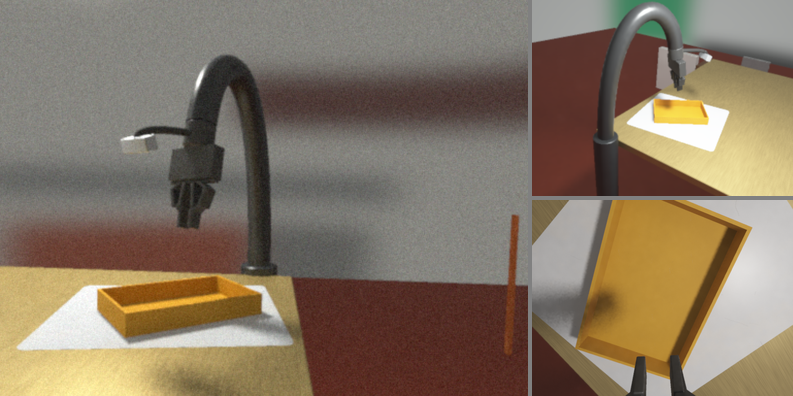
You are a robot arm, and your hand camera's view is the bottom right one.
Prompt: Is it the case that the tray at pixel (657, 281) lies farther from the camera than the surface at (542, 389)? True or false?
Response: False.

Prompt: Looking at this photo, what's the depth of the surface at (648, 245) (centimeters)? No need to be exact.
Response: Approx. 25 cm.

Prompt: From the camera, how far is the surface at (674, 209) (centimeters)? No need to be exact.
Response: Approx. 24 cm.

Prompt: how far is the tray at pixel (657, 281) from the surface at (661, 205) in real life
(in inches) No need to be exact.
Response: Approx. 4 in.

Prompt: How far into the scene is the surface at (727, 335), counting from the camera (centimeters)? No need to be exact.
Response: Approx. 29 cm.

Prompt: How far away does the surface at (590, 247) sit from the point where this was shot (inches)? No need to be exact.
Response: Approx. 10 in.

